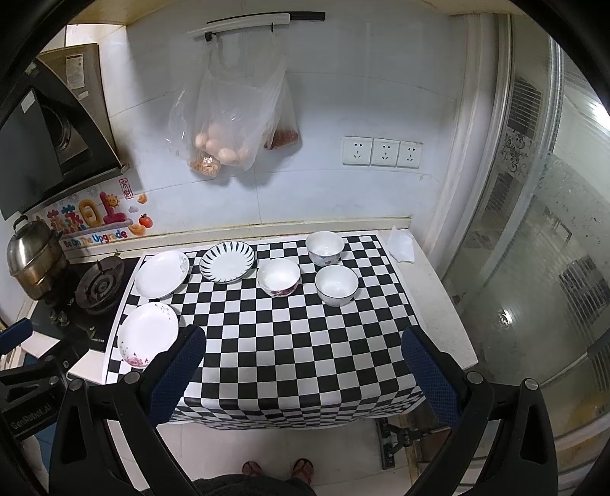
What's the range from the camera to the point at column 325, row 302, in m? No need to be exact.
0.58 m
Compare the point at column 428, row 329 with the point at column 215, row 264: which one is closer to the camera?
the point at column 428, row 329
Depth-wise, how much farther is the point at column 431, row 327 than the point at column 240, row 414, in m? No need to be exact.
0.10 m
